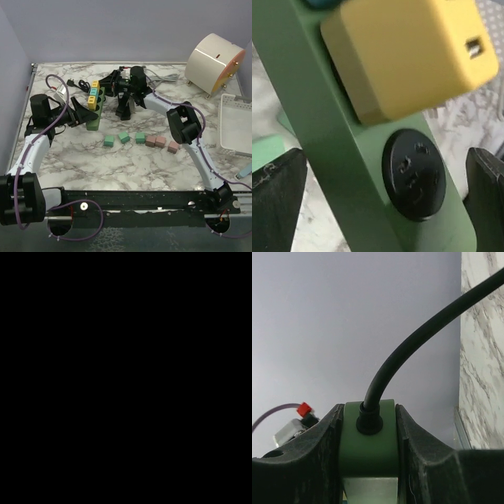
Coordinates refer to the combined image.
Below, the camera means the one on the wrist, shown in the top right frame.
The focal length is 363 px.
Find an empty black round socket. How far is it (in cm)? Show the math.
Position in the image: (413, 163)
Edge pixels: (414, 129), (414, 221)
Apparent size = 221 − 129 = 92 px
Actual size ≈ 3.4 cm
Distance from the camera = focal length × actual size / apparent size = 363 × 3.4 / 92 = 13.4 cm
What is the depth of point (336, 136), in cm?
12.3
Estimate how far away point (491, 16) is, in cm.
64.8
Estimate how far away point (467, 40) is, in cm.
10.5
